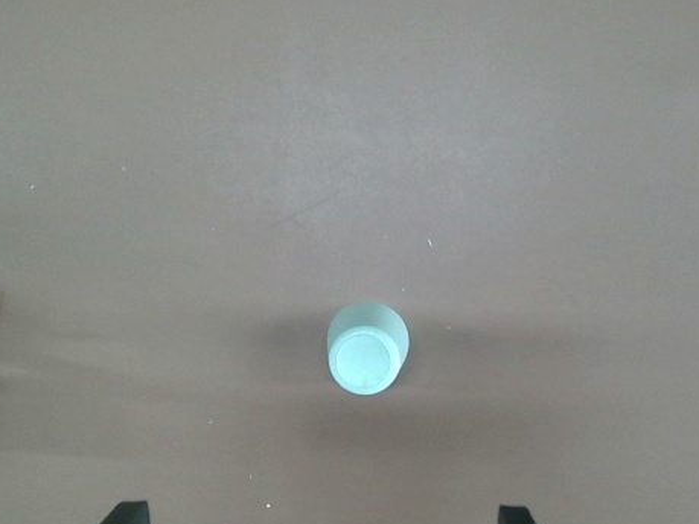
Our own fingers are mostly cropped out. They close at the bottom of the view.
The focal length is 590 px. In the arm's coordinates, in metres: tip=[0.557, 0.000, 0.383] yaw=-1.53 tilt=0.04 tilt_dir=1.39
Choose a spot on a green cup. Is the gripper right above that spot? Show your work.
Green cup: pixel (366, 351)
Going straight down, the gripper lands at: (368, 340)
Offset right in the image ≈ -0.002 m
Offset up in the image ≈ -0.009 m
Image right, in the arm's axes = (cos(yaw), sin(yaw)) = (cos(-1.53), sin(-1.53)) = (0.041, -0.999)
Image up, in the arm's axes = (-sin(yaw), cos(yaw)) = (0.999, 0.041)
Move = offset right × image right + offset up × image up = -0.002 × (0.041, -0.999) + (-0.009) × (0.999, 0.041) = (-0.009, 0.002) m
New position = tip + move = (0.557, 0.000) + (-0.009, 0.002) = (0.548, 0.002) m
Length of the move = √((-0.009)² + 0.002²) = 0.009 m
Lined up (within 0.02 m)? 0.009 < 0.02, so yes
